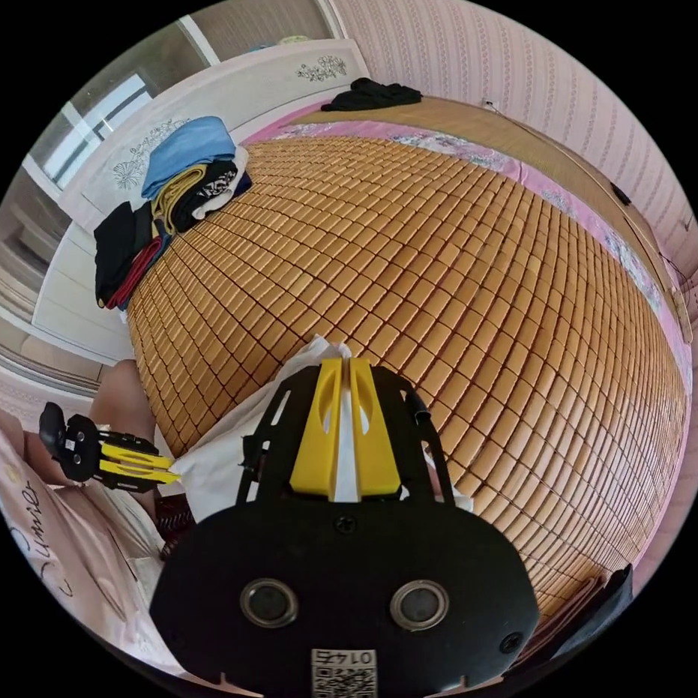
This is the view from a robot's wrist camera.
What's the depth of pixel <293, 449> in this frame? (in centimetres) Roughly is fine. Somewhere near 7 cm.
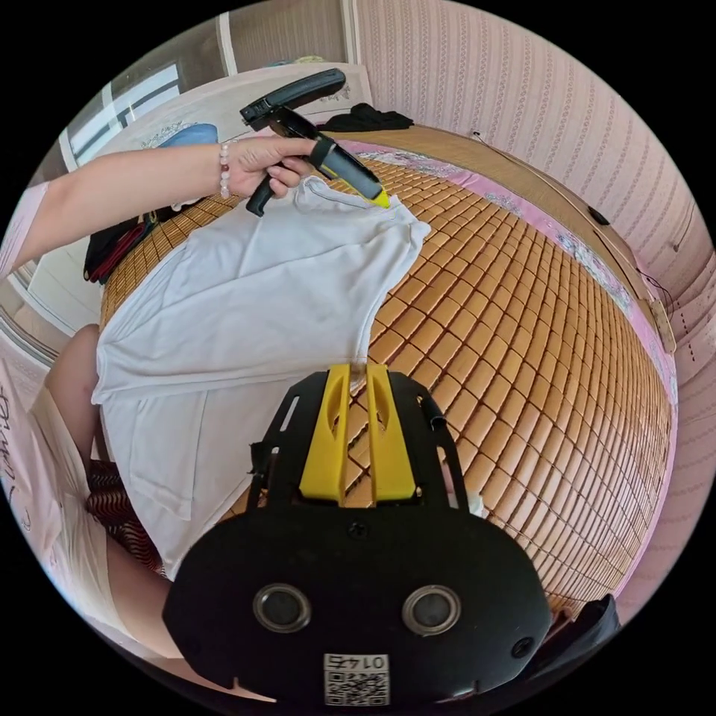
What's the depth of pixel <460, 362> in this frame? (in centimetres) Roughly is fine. Somewhere near 17 cm.
